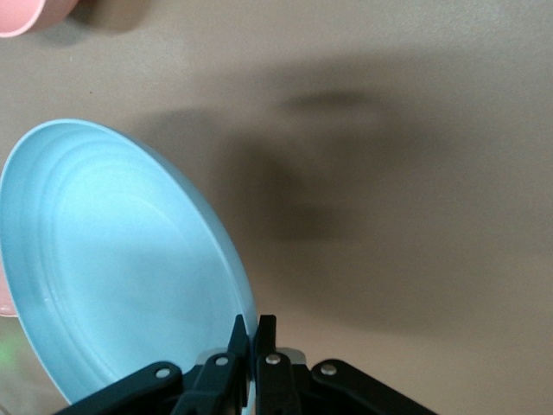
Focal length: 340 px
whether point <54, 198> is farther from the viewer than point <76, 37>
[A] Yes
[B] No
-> [B] No
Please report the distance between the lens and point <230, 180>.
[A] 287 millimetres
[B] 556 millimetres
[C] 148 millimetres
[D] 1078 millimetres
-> [A] 287 millimetres
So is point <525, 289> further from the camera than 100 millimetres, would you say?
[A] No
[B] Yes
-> [B] Yes
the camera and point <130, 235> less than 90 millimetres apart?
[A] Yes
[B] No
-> [B] No
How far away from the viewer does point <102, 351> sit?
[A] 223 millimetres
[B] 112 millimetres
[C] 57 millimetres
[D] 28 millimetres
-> [A] 223 millimetres
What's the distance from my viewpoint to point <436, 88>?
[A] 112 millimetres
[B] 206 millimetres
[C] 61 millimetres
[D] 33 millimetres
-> [B] 206 millimetres
